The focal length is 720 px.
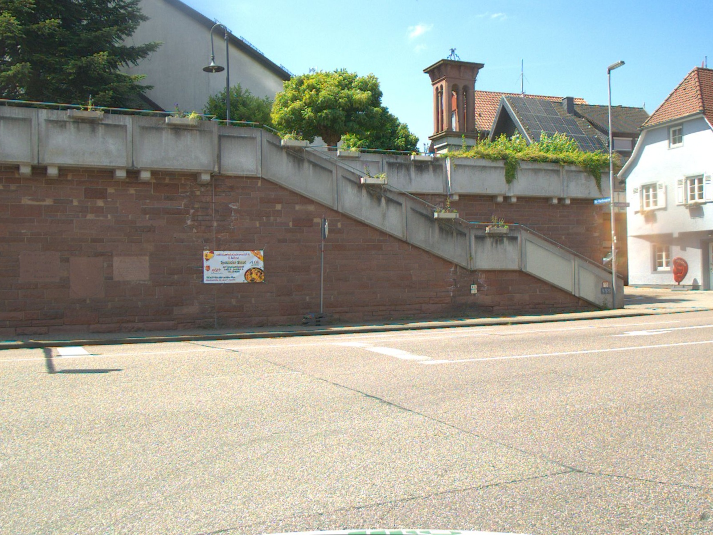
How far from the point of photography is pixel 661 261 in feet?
123

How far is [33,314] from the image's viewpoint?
18.0 meters

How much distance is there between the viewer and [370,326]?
1997 centimetres

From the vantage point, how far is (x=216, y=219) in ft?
65.4

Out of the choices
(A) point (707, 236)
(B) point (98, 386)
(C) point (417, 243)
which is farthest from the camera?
(A) point (707, 236)

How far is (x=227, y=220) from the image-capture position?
20055 mm

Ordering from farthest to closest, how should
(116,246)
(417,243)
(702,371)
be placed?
(417,243) > (116,246) > (702,371)

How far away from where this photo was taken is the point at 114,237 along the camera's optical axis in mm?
18880

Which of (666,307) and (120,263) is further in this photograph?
(666,307)

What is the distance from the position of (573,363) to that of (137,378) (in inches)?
247

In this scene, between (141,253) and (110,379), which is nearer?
(110,379)

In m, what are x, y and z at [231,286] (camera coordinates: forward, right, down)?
(20.03, -3.47, 0.51)

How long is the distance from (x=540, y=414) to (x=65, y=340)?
12909 millimetres

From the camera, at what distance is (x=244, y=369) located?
34.7ft

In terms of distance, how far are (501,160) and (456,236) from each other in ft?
16.9

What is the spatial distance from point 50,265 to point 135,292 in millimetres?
2164

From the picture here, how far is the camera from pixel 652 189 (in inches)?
1403

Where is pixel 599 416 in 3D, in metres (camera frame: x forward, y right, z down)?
(7.09, 2.40, 1.40)

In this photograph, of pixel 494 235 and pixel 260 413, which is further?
pixel 494 235

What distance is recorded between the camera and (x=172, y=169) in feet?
61.8

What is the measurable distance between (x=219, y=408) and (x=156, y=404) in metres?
0.76

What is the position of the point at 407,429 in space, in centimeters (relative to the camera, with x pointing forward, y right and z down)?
(667, 47, 143)

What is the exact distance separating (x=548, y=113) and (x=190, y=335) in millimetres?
34708
